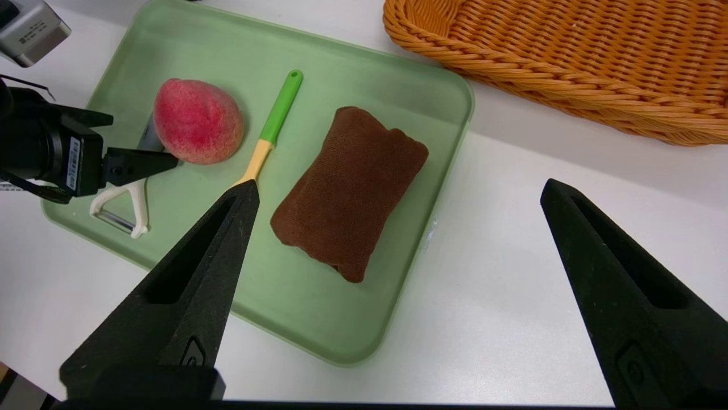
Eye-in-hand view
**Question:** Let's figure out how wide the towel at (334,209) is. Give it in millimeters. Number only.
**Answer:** 71

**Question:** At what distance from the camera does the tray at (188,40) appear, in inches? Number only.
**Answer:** 15.8

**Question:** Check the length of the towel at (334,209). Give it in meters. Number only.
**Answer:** 0.110

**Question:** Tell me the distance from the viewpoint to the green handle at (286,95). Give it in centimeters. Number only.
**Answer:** 35.3

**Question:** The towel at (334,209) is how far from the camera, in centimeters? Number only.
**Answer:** 26.6

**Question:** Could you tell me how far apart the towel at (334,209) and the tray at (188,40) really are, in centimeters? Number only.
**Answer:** 28.6

